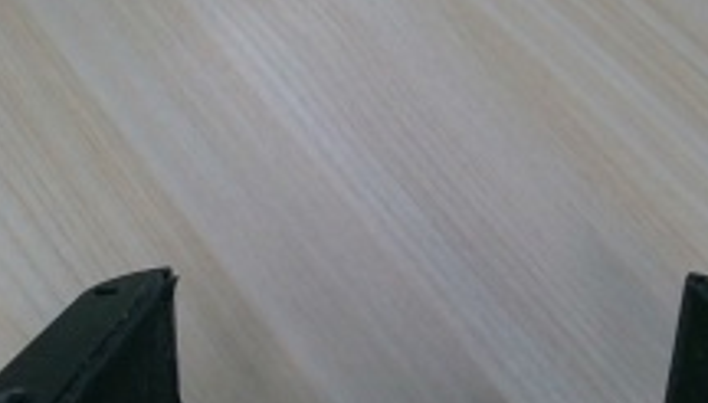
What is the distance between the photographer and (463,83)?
0.514ft

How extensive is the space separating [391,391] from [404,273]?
0.023 metres

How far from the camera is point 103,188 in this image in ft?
0.450

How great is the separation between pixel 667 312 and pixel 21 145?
5.15 inches

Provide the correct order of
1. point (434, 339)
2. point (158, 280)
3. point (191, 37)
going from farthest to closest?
point (191, 37)
point (434, 339)
point (158, 280)

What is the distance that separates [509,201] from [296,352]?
53 millimetres

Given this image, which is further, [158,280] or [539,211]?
[539,211]

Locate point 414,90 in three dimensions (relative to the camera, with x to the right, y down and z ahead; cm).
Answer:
(1.3, -2.4, 15.5)

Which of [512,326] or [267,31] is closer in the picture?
[512,326]

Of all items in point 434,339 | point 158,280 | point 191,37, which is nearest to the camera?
point 158,280

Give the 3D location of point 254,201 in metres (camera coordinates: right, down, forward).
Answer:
(-0.019, 0.000, 0.140)

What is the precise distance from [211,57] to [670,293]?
106mm

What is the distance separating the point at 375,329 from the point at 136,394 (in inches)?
2.33

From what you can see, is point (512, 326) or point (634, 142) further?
point (634, 142)

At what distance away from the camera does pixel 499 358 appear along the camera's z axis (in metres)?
0.132

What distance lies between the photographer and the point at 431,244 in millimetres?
140

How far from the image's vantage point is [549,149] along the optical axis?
0.499 feet

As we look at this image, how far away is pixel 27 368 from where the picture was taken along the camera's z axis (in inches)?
2.72

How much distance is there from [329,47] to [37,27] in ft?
0.199

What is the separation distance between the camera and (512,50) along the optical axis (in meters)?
0.162

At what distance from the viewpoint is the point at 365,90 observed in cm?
15.3

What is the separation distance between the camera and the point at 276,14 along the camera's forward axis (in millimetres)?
159

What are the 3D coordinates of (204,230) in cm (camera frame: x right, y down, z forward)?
(-2.8, 0.6, 13.6)
